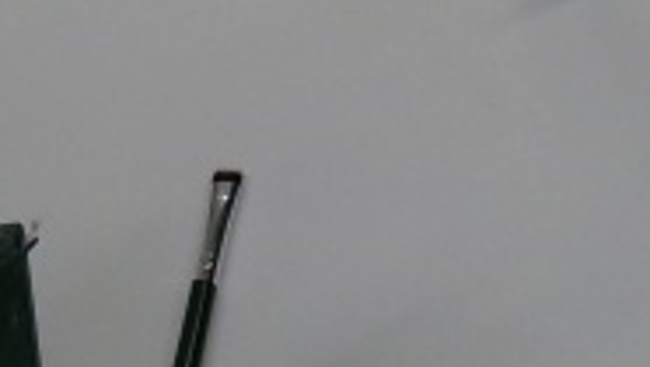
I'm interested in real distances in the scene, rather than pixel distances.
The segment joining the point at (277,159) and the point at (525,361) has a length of 105 mm.
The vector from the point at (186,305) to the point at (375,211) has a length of 69 mm.
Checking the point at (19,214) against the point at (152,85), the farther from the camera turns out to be the point at (152,85).
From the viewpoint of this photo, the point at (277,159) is 261 mm away.
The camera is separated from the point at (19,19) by 309 mm.
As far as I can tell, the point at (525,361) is 212 mm from the camera.
